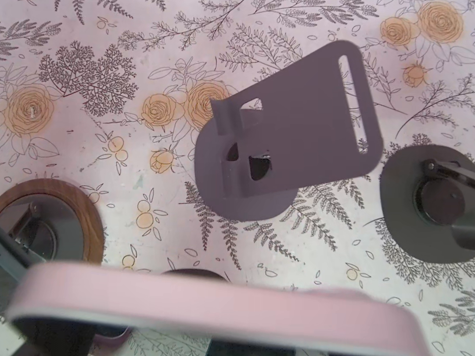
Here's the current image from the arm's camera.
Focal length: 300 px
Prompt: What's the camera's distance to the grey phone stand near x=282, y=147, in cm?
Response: Around 15.3 centimeters

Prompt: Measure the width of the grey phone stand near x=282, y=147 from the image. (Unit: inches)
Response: Around 2.3 inches

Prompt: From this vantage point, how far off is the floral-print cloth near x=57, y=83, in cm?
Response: Around 24.8 centimeters

